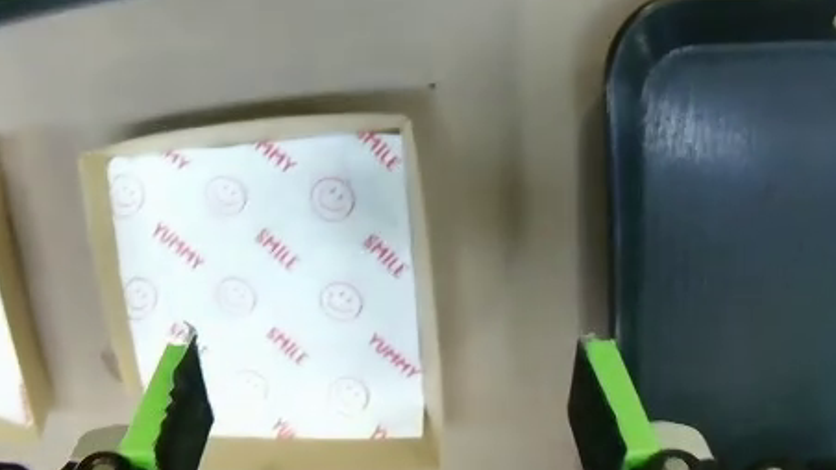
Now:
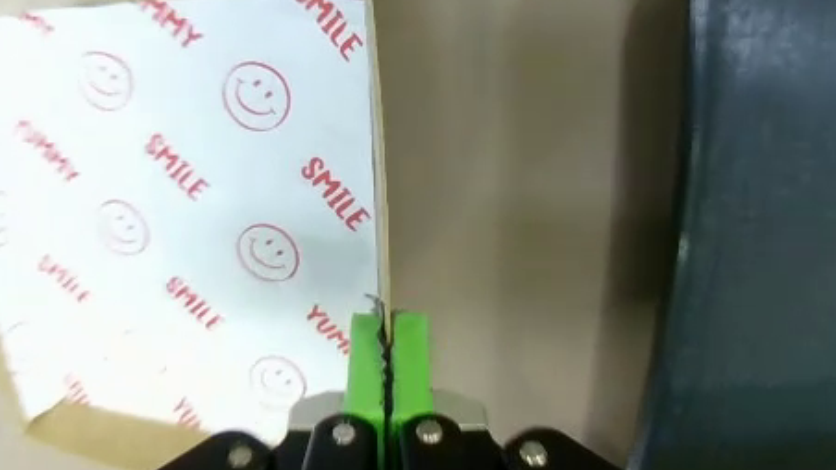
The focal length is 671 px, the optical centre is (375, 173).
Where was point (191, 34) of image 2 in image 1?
[289, 162]
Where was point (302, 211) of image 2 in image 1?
[364, 270]
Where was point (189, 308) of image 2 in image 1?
[284, 349]
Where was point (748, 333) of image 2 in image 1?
[690, 347]
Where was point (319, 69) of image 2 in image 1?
[372, 179]
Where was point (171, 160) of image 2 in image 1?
[273, 245]
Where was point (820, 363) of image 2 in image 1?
[754, 368]
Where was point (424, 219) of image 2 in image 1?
[452, 277]
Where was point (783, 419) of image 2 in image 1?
[733, 414]
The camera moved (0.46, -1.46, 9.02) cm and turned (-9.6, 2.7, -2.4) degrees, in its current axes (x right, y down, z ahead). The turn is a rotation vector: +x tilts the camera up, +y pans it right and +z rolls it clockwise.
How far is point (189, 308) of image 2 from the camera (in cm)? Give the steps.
Match in image 1: (284, 349)
Lens distortion: small
Corrected for the turn = (284, 349) rotated by (9.6, -2.7, 2.4) degrees = (250, 229)
Parallax in y = 229 - 308 = -79 px
Pixels from centre = 229 - 173 = 56 px
Depth = (focal length * move down - pixels from centre * move ahead) / parallax = (671 * (-1.46) - 56 * 9.02) / (-79) = (-979.66 - 505.12) / (-79) = -1484.78 / (-79) = 18.8 cm
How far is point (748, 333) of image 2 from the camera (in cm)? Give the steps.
Match in image 1: (690, 347)
Lens distortion: too large to triangulate
Depth by eye ≈ 17.8 cm
